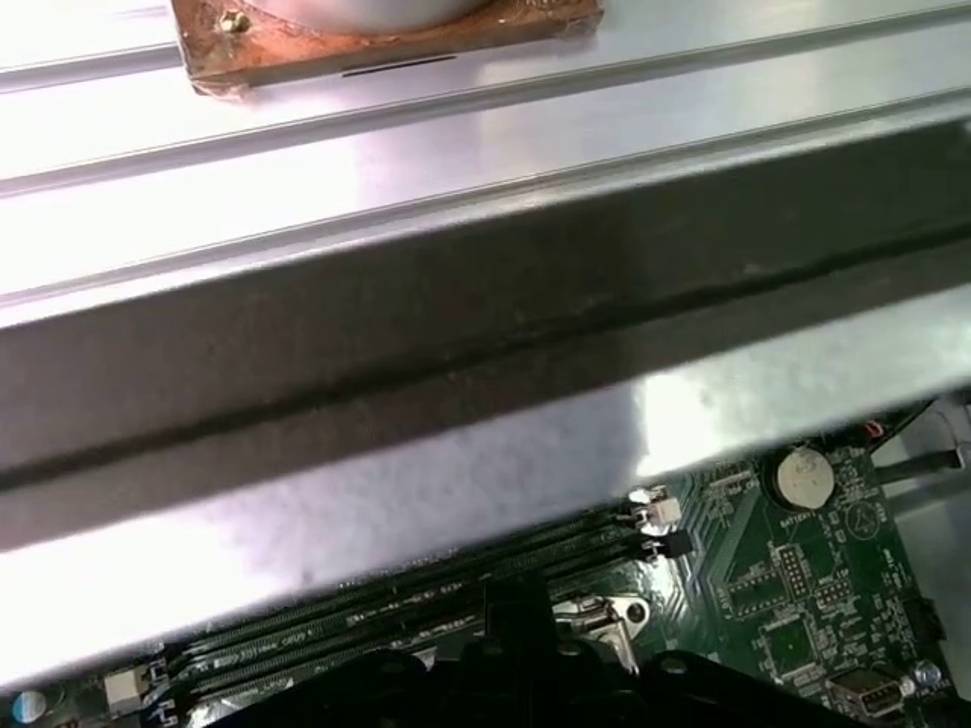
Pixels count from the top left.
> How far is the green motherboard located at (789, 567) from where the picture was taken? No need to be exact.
19cm
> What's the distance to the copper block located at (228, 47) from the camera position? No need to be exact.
21cm
